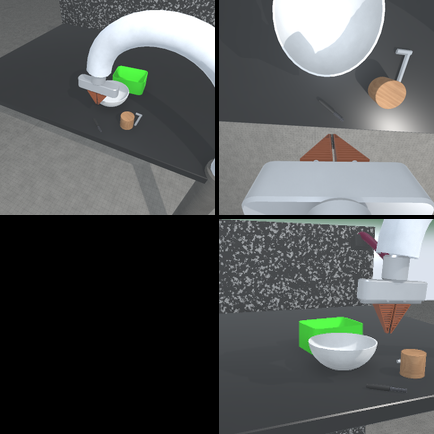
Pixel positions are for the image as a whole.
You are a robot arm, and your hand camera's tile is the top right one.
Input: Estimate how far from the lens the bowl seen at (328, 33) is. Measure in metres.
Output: 0.204 metres
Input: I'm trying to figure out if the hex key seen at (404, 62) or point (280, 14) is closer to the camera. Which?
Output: Point (280, 14)
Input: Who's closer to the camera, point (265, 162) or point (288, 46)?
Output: Point (288, 46)
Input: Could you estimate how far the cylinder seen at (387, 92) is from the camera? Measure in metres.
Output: 0.195 metres
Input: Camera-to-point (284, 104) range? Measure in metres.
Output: 0.261 metres
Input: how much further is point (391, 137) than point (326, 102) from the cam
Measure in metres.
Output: 0.813 metres
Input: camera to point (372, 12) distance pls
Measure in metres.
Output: 0.167 metres
